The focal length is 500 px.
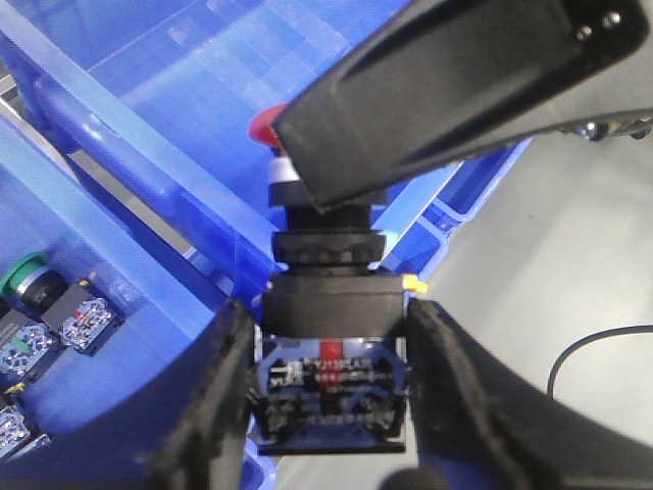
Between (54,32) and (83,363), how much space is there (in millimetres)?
259

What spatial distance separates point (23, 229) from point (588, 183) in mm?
1559

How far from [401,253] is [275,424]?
0.97m

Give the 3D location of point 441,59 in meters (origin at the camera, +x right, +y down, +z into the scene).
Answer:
(0.022, -0.031, 0.097)

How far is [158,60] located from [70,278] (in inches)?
8.97

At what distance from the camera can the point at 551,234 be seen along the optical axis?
1447mm

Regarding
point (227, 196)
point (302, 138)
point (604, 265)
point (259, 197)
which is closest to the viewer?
point (302, 138)

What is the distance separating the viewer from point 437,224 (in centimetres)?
100.1

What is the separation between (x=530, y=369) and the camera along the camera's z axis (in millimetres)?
1251

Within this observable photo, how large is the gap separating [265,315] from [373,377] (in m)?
0.03

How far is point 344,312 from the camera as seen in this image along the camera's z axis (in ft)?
0.37

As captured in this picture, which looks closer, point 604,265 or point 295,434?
point 295,434

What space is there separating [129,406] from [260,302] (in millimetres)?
48

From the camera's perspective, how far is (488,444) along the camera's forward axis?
74 millimetres

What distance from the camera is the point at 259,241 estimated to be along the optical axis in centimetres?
25.1

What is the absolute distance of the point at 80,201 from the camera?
0.799 ft

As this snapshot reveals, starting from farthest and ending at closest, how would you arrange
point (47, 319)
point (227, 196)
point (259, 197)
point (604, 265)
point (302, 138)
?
point (604, 265)
point (259, 197)
point (47, 319)
point (227, 196)
point (302, 138)

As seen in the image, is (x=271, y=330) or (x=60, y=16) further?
(x=60, y=16)

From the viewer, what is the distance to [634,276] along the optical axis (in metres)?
1.40

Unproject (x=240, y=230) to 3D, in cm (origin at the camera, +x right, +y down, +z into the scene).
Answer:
(-4.4, 0.4, 25.2)

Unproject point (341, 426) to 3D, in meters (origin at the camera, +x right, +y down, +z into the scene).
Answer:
(0.003, 0.047, 0.115)

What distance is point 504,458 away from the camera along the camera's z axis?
6.9 cm
